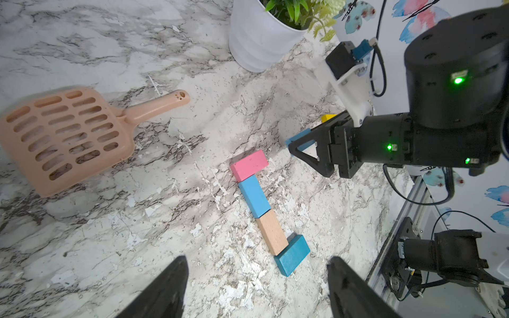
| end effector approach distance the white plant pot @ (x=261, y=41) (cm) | 27.2 |
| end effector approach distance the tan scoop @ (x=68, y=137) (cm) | 11.3 |
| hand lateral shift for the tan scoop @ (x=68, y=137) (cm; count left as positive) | 19.5 |
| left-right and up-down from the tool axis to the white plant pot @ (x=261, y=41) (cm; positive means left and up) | [-0.8, 12.1] |
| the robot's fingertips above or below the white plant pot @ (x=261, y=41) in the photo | below |
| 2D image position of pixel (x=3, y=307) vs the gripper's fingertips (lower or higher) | lower |
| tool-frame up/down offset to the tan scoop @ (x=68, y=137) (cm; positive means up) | 2.6 |
